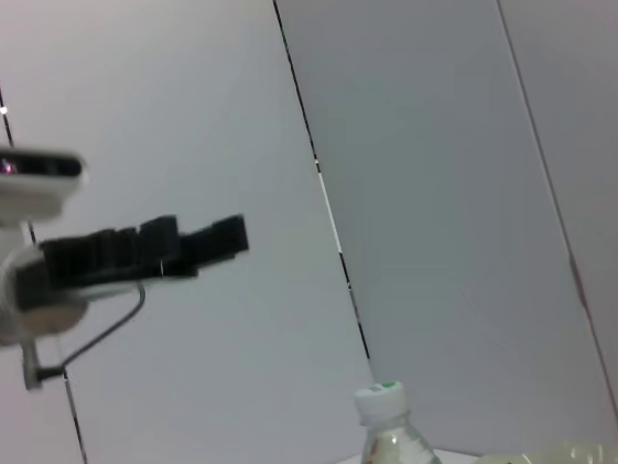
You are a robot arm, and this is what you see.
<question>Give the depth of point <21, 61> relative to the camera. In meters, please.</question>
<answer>~0.851 m.</answer>
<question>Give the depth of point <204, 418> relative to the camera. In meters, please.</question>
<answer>~0.878 m.</answer>
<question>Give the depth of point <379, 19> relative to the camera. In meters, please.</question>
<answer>~0.807 m.</answer>
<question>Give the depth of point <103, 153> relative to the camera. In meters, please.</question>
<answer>~0.873 m.</answer>
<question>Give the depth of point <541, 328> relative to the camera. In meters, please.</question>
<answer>~0.685 m.</answer>
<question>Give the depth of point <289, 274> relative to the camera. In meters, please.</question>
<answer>~0.953 m.</answer>
